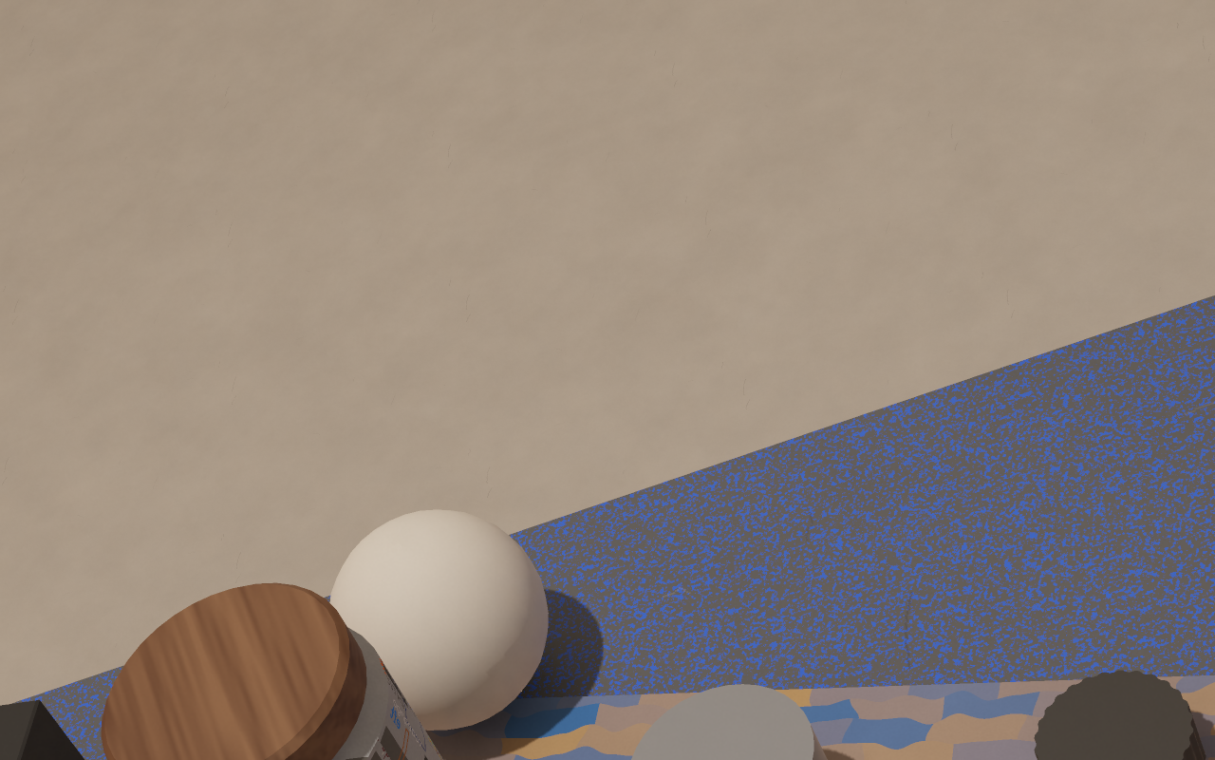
Depth comparison between the ball at pixel column 446, row 613 and the surface at column 447, row 232: which is farther?
Answer:
the surface at column 447, row 232
is the surface at column 425, row 634 further away than 0.4 metres from cam
Yes or no?
Answer:
yes
does the surface at column 508, row 521 sit closer to the lens than the surface at column 652, row 530 does
Yes or no?
Answer:
no
From the ball at pixel column 446, row 613, how far is the surface at column 408, row 710 in m?
Answer:
0.10 metres
Check whether the distance from the camera to the surface at column 832, row 121 exceeds 1 metre. Yes or no?
Answer:
yes
Pick the farther one: the surface at column 437, row 124 or the surface at column 408, row 710.
Answer:
the surface at column 437, row 124
